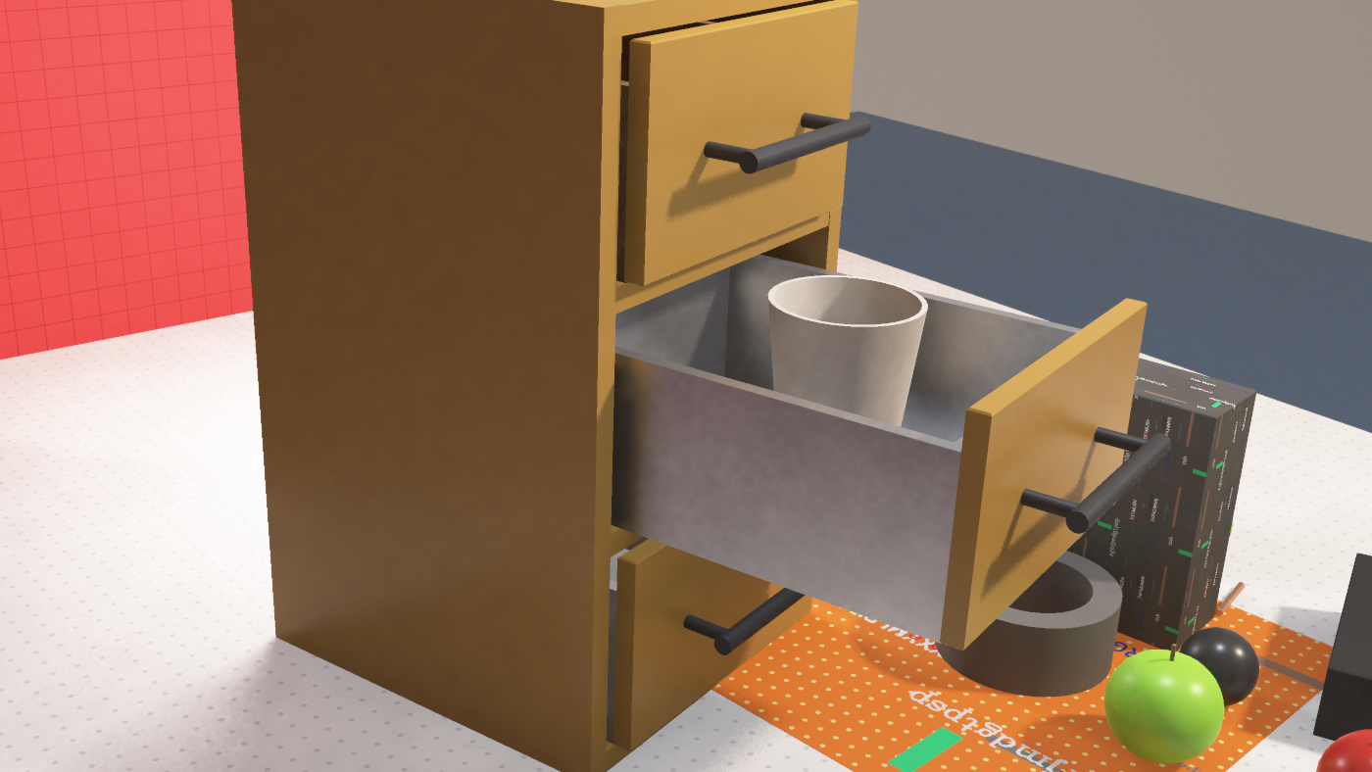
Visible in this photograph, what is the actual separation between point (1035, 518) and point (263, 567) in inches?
21.88

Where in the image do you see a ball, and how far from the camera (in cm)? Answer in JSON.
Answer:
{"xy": [1225, 660], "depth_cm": 91.8}

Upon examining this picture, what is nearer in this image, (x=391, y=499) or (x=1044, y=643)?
(x=391, y=499)

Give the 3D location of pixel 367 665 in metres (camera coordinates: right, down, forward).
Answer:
(-0.190, 0.168, 0.930)

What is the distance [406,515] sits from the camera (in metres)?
0.870

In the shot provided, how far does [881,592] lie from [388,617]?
322 mm

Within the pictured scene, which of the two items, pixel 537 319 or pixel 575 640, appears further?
pixel 575 640

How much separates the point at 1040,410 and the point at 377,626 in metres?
0.419

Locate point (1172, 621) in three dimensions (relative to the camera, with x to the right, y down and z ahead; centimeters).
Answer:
(31.1, 15.0, 99.1)

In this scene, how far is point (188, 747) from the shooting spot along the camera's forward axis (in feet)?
2.841

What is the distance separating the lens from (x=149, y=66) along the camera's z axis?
1.396 m

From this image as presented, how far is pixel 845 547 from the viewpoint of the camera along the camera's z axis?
28.73 inches

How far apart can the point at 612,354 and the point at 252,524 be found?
0.462m

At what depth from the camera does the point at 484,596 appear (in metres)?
0.851

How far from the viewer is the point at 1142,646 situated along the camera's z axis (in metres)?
1.005

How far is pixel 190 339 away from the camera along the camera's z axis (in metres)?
1.457

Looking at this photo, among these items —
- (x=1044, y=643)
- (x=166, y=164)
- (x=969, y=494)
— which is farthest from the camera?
(x=166, y=164)

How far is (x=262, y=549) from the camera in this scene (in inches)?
42.62
